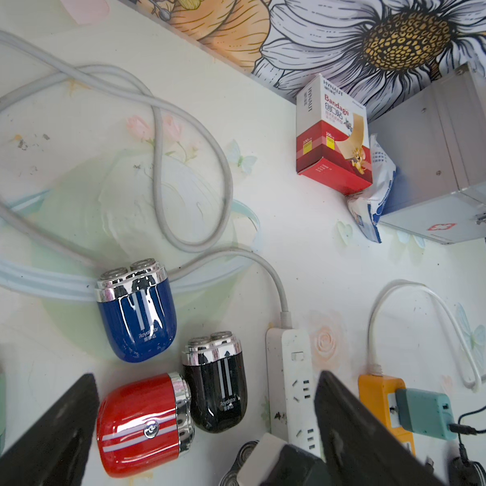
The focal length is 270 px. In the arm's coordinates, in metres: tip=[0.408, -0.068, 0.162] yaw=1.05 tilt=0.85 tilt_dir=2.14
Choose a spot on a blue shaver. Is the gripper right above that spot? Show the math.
Blue shaver: at (138, 323)
Spot straight below the gripper: (132, 349)
Offset right in the image: about 0.002 m
Offset up in the image: about 0.017 m
Image right, in the arm's axes = (cos(yaw), sin(yaw)) = (cos(1.05), sin(1.05)) = (0.498, 0.867)
Image up, in the arm's axes = (-sin(yaw), cos(yaw)) = (-0.867, 0.498)
Move = offset right * image right + offset up * image up = 0.002 * (0.498, 0.867) + 0.017 * (-0.867, 0.498) = (-0.014, 0.010) m
New position = tip + move = (0.408, -0.068) + (-0.014, 0.010) = (0.394, -0.058) m
Length of the move = sqrt((-0.014)^2 + 0.010^2) = 0.017 m
Lined up (within 0.02 m)? 0.017 < 0.02, so yes
